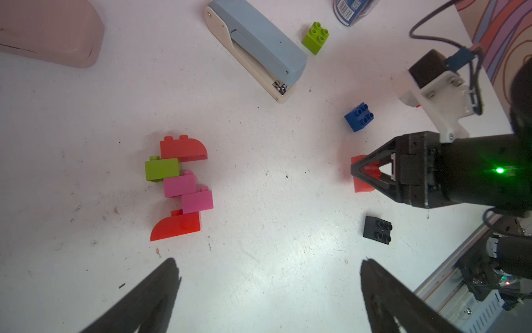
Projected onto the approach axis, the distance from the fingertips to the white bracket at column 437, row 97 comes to 14.6 cm.
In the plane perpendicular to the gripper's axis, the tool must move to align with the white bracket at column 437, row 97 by 18.3 cm right and 5.7 cm up.
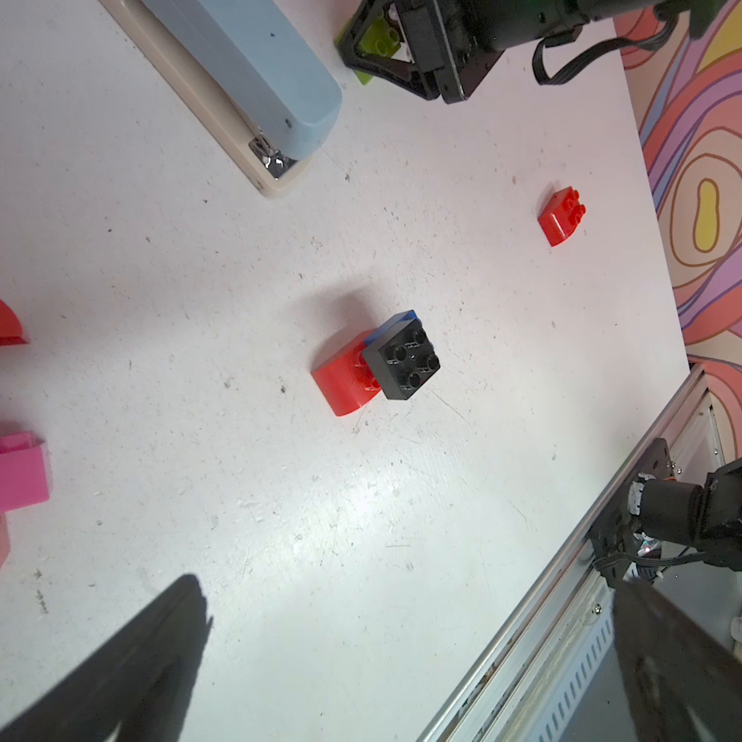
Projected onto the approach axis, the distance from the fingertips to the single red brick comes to 36.5 cm.
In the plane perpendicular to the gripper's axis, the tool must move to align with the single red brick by 15.6 cm right and 2.6 cm up.
